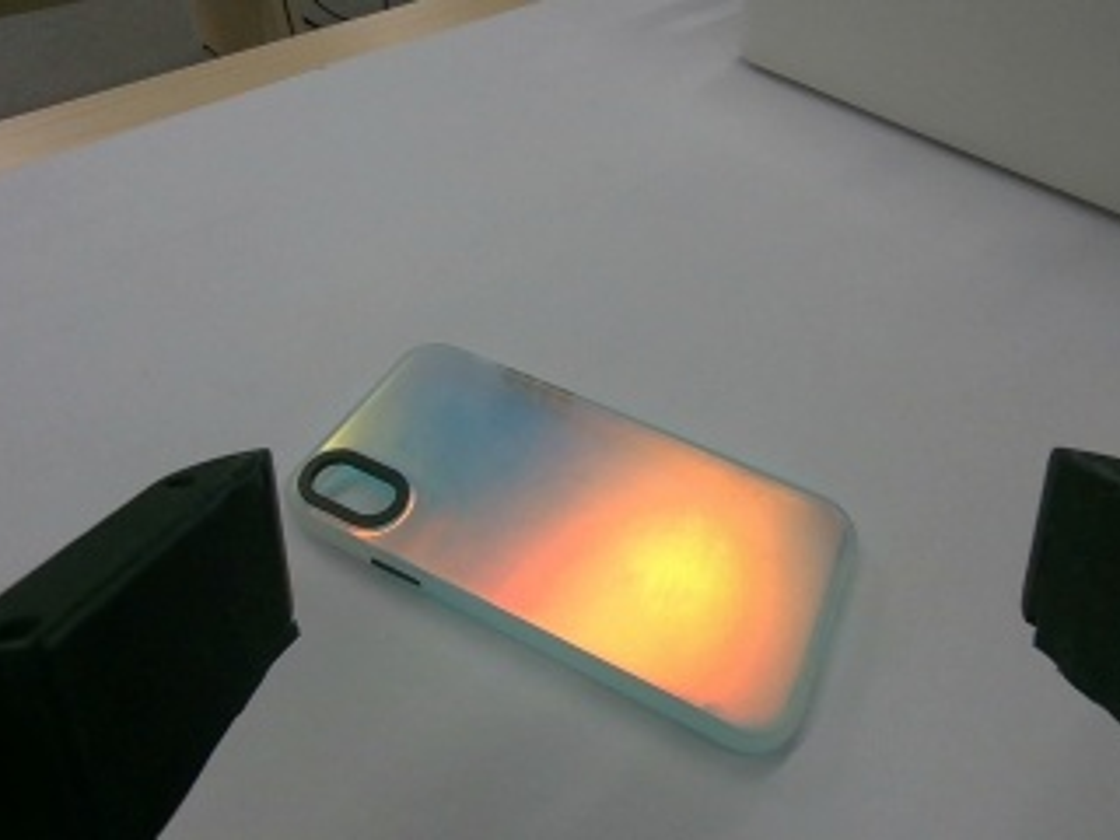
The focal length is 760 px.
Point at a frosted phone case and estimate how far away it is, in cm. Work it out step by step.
Pixel: (635, 551)
Edges: (358, 410), (820, 646)
Size in the image = sqrt((820 - 358)**2 + (646 - 410)**2) = 519 px
Actual size ~ 14.9 cm
Depth = focal length * actual size / size in the image = 760 * 14.9 / 519 = 21.8 cm
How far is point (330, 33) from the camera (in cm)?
47.2
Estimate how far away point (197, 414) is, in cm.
23.2
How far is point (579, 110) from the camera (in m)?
0.377
